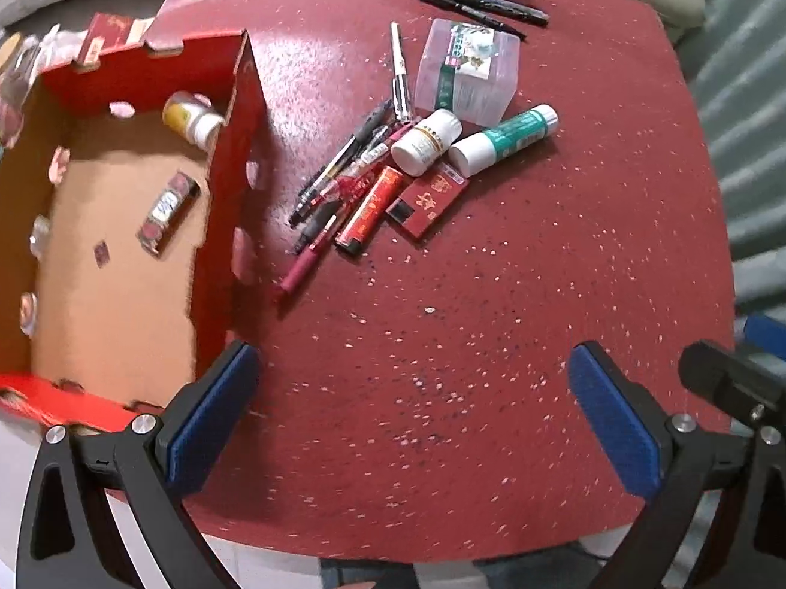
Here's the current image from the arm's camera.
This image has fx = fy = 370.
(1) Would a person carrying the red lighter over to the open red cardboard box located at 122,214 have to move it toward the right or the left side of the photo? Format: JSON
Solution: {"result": "left"}
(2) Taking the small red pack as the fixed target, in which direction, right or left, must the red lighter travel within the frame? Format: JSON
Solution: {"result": "left"}
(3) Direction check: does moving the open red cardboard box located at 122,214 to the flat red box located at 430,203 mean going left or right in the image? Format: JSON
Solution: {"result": "right"}
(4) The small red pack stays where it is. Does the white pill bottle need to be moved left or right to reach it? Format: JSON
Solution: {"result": "left"}
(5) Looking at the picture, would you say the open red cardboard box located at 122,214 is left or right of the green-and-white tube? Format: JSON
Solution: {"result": "left"}
